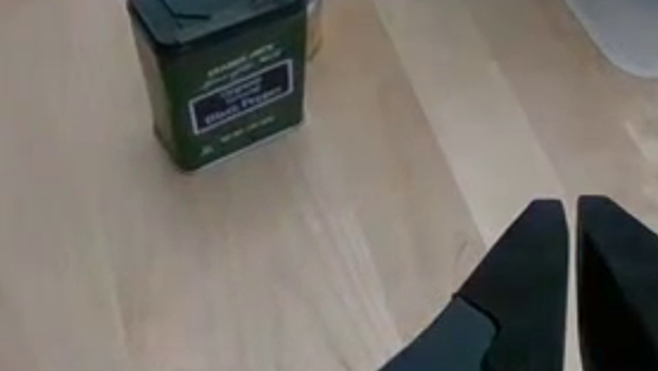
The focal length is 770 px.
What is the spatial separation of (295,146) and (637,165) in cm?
16.0

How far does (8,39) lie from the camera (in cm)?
37.0

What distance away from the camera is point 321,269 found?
0.320m

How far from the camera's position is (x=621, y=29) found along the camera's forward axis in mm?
361

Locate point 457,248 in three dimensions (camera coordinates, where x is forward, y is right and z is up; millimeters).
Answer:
(326, 55, -27)

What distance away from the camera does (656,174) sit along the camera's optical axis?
349 millimetres

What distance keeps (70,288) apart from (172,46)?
0.334 ft

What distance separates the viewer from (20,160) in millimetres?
340

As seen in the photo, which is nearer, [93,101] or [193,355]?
[193,355]

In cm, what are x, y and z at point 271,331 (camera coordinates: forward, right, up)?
(30.7, -1.9, -5.4)

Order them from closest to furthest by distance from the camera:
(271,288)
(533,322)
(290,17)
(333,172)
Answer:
(533,322) < (290,17) < (271,288) < (333,172)

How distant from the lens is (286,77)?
0.319 metres

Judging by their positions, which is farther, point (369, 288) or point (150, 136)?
point (150, 136)

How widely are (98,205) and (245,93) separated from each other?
0.240 feet

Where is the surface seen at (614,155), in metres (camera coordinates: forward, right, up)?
(0.353, 0.136, 0.013)

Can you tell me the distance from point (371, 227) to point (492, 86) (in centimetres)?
9.8

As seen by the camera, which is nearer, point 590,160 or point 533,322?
point 533,322

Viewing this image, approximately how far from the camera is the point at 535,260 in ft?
0.265

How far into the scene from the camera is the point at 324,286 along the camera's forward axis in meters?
0.316

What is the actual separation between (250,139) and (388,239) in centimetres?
7.2

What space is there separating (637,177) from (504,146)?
0.216ft

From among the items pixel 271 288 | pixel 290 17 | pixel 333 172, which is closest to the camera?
pixel 290 17

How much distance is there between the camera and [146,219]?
32.8 cm
